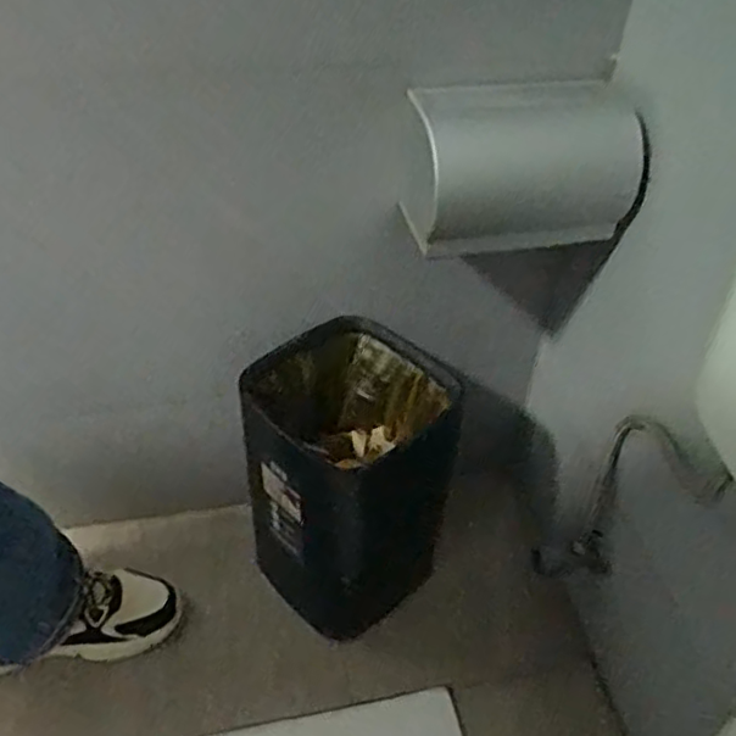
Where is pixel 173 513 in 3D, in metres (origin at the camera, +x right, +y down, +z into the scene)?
(-0.270, 0.202, 1.031)

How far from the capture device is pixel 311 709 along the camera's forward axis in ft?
2.90

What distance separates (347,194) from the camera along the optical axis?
0.83 meters

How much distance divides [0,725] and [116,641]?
14.5cm

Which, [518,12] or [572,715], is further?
[572,715]

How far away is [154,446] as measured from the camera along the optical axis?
3.146 feet

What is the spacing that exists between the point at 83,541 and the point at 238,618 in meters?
0.25

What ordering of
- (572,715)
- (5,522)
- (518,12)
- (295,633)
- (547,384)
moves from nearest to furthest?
1. (518,12)
2. (5,522)
3. (572,715)
4. (295,633)
5. (547,384)

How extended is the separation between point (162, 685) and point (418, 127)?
70.8 cm

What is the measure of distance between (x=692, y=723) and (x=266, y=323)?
2.102 ft

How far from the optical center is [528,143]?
744mm

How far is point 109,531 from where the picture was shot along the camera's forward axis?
1025mm

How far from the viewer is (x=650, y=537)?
32.39 inches

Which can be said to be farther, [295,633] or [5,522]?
[295,633]

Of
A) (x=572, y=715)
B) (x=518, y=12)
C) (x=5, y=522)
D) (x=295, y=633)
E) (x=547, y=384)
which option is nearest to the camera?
(x=518, y=12)

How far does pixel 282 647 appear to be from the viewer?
927 millimetres

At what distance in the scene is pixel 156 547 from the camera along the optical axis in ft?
3.32

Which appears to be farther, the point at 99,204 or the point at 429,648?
the point at 429,648

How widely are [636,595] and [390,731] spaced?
0.33 meters

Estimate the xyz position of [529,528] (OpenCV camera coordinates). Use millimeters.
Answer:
(199, 197, 913)

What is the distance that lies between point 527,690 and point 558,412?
1.244 ft

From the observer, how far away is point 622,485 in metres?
0.83

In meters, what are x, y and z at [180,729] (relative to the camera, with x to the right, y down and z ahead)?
(-0.218, 0.421, 0.865)
